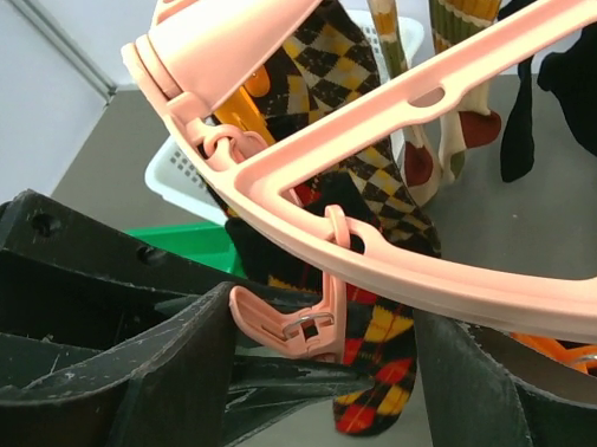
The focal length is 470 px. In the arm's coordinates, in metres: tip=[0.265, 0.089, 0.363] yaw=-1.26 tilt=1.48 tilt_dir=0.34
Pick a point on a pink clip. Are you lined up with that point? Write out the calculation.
Pink clip: pixel (312, 331)
Going straight down, the gripper lands at: (326, 291)
Gap right in the image ≈ -0.009 m
Gap up in the image ≈ -0.008 m
Image right, in the arm's axes = (cos(yaw), sin(yaw)) = (cos(-1.26), sin(-1.26)) = (0.306, -0.952)
Image up, in the arm's axes = (-sin(yaw), cos(yaw)) = (0.952, 0.306)
Move = gap right · image right + gap up · image up = -0.009 · (0.306, -0.952) + (-0.008) · (0.952, 0.306) = (-0.010, 0.006) m
New position = tip + move = (0.265, 0.089) + (-0.010, 0.006) = (0.255, 0.095) m
Length of the move = √((-0.010)² + 0.006²) = 0.012 m
Lined up (within 0.02 m)? 0.012 < 0.02, so yes
